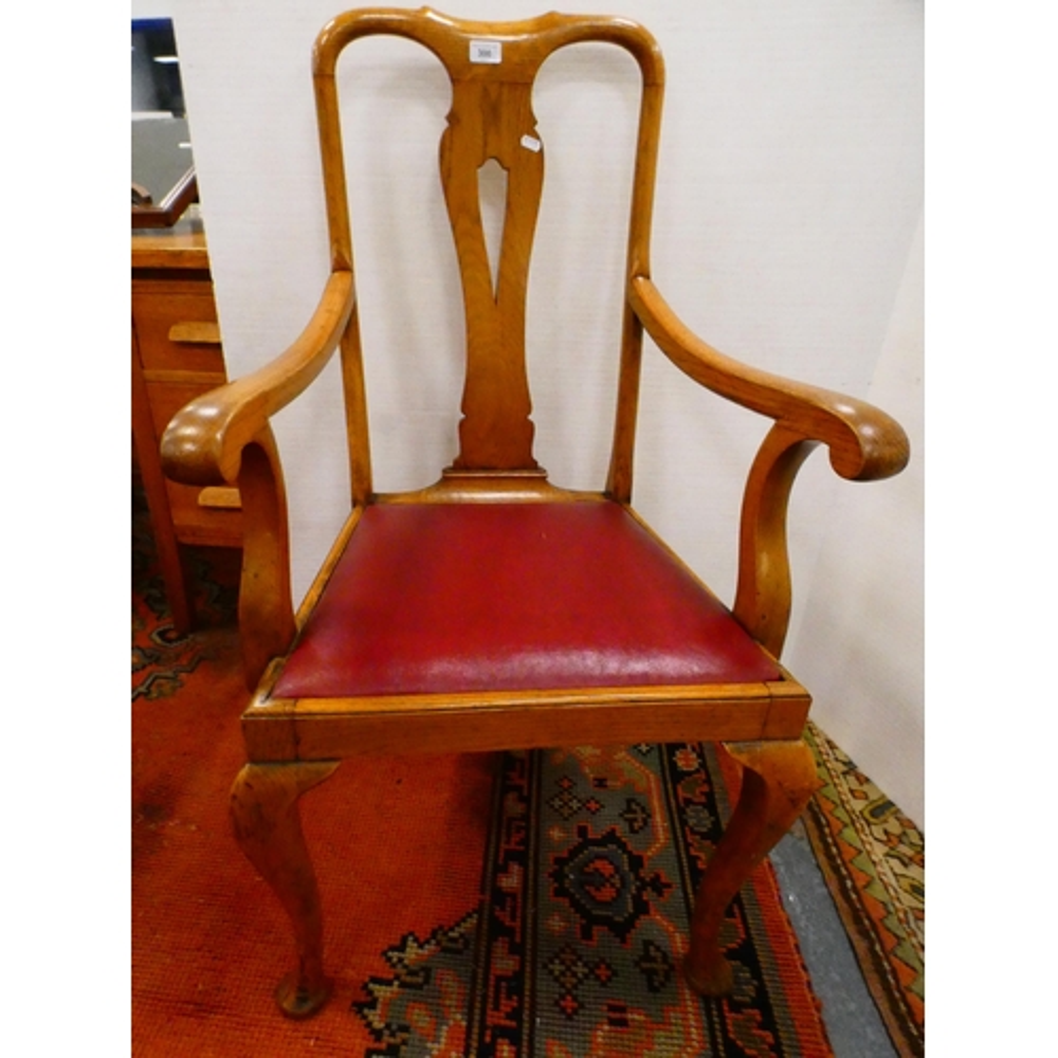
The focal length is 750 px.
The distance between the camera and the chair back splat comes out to 0.96 meters.
